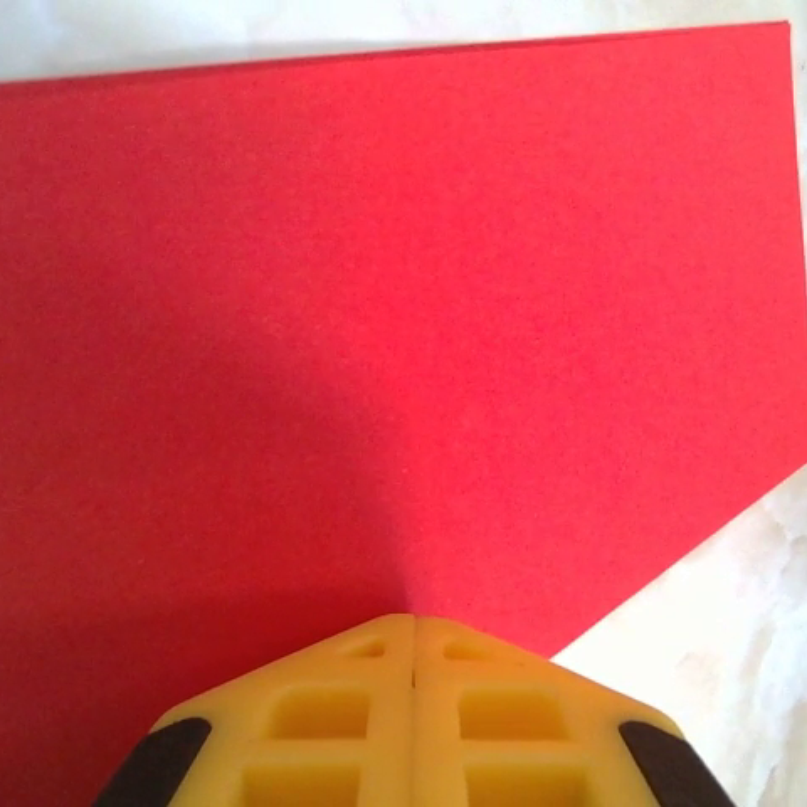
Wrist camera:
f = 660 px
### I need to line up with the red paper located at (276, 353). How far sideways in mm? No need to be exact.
17 mm left

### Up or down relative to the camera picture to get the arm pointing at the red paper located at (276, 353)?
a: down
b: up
b

